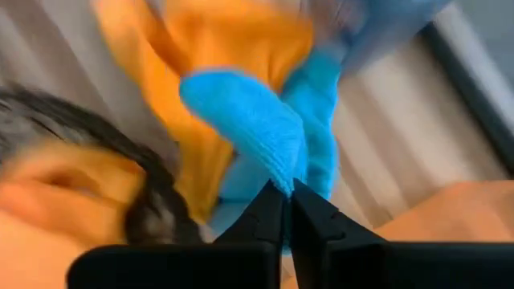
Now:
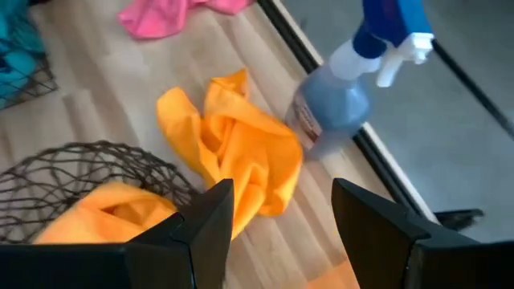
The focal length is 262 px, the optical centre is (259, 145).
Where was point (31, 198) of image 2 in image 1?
out of view
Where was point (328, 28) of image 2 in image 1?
out of view
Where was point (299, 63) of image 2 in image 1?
out of view
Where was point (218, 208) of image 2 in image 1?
on the gripper
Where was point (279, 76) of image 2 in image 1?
out of view
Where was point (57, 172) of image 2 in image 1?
out of view
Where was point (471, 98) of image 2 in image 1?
out of view
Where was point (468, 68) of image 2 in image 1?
out of view
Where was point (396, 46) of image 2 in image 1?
out of view
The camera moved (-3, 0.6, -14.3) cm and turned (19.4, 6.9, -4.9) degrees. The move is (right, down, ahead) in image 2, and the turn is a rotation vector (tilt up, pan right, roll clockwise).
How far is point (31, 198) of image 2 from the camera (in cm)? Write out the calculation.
Match in image 1: out of view, so can't triangulate
Estimated depth ≈ 38.2 cm
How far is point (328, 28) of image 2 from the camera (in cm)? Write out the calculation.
Match in image 1: out of view, so can't triangulate
Estimated depth ≈ 177.0 cm
